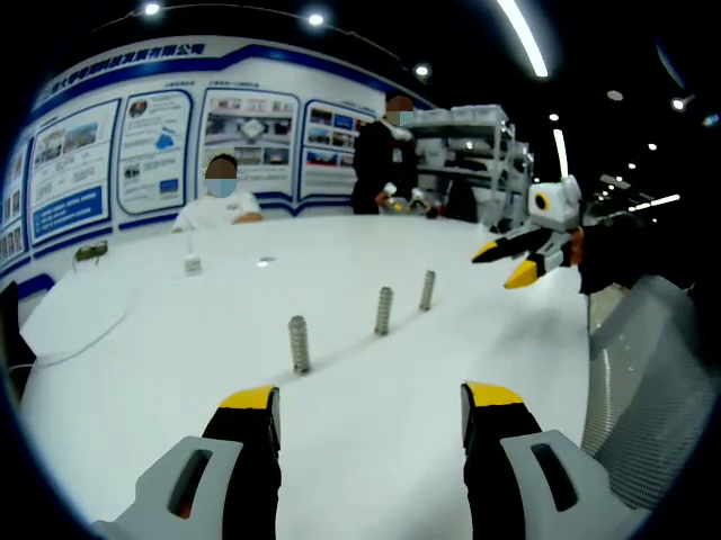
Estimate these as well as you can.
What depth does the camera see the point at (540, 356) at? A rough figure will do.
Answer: Around 231 mm
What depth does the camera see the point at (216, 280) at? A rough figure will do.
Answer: Around 371 mm
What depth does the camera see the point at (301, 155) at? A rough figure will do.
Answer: Around 2058 mm
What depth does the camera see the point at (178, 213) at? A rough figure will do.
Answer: Around 1490 mm
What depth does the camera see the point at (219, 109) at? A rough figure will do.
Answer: Around 1361 mm
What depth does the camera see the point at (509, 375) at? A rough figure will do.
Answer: Around 206 mm
